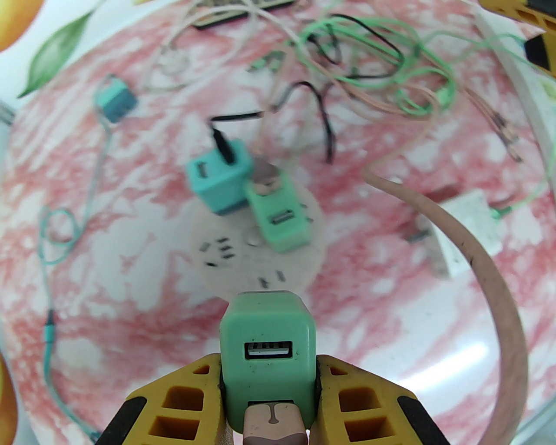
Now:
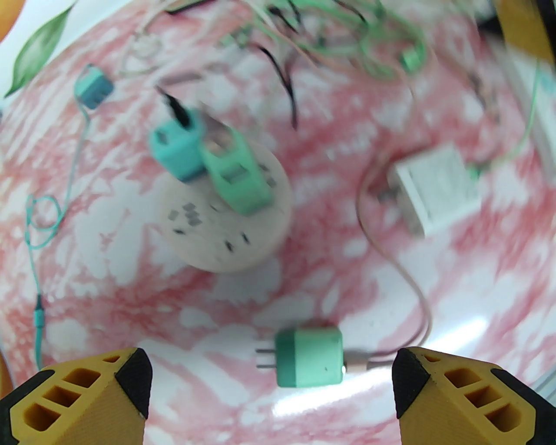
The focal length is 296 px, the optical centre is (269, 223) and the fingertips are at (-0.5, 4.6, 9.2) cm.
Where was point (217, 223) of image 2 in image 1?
[251, 258]
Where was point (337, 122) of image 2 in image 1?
[369, 159]
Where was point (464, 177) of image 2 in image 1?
[488, 220]
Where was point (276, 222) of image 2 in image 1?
[311, 261]
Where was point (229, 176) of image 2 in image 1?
[272, 217]
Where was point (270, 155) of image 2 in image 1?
[307, 192]
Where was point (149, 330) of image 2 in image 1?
[171, 357]
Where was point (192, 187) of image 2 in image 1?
[226, 220]
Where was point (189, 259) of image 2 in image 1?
[219, 292]
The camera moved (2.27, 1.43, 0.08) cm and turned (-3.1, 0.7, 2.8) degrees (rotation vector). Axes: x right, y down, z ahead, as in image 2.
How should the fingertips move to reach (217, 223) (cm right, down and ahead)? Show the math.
Match in image 1: (251, 258)
Lens distortion: small
Corrected for the turn = (251, 258) rotated by (3.1, -0.7, -2.8) degrees = (249, 243)
Shift in x = 249 - 217 = 32 px
Pixels from centre = 249 - 269 = -20 px
Depth = (focal length * move right - pixels from centre * move ahead) / shift = (296 * 2.27 - (-20) * 0.08) / 32 = (671.92 - (-1.6)) / 32 = 673.52 / 32 = 21.0 cm
Right of the camera = (x - centre x) * depth / focal length = (217 - 269) * 21.0 / 296 = -3.7 cm
Down from the camera = (y - centre y) * depth / focal length = (223 - 223) * 21.0 / 296 = 0.0 cm
Offset = (right, down, depth) - fingertips = (-3.7, 0.0, 21.0) - (-0.5, 4.6, 9.2) = (-3.2, -4.6, 11.8) cm
Is that point where the fingertips would close? no
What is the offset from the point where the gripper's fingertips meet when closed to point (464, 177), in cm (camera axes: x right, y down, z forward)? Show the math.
Match in image 1: (488, 220)
Lens distortion: too large to triangulate
Depth by eye ≈ 17.4 cm
Right of the camera ≈ 14.1 cm
Down from the camera ≈ -3.3 cm
Offset = (right, down, depth) - fingertips = (14.1, -3.3, 17.4) - (-0.5, 4.6, 9.2) = (14.6, -7.9, 8.2) cm
Is that point where the fingertips would close? no
